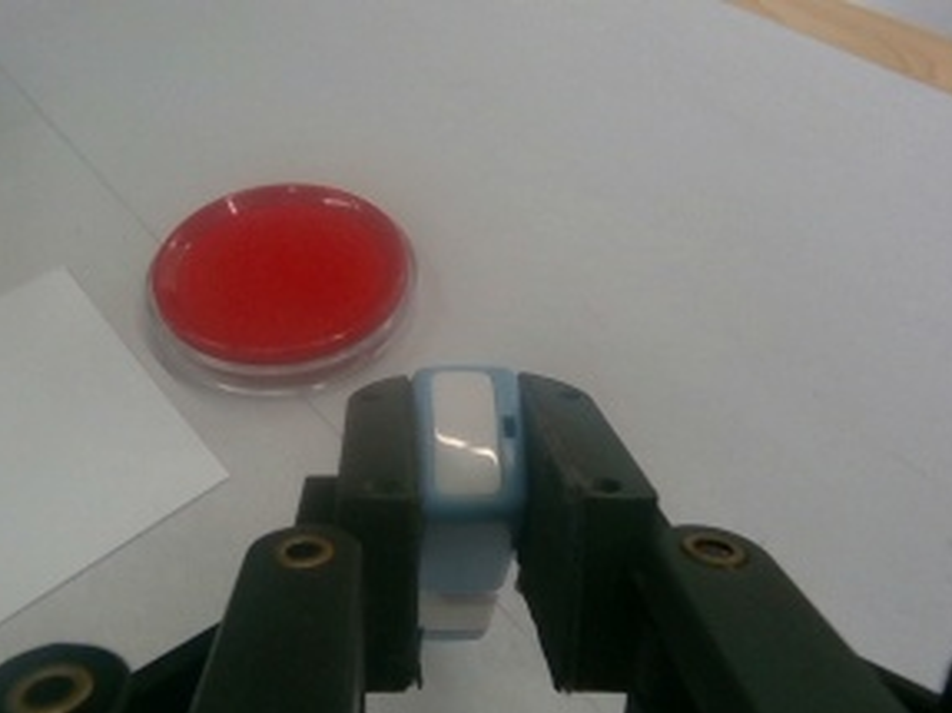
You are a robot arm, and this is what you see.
1. I'm curious how wide the red dish at (283, 283) is. Give it in metres.
~0.076m
2. Guess how far the red dish at (283, 283) is from the lens. Give it in metres.
~0.212m
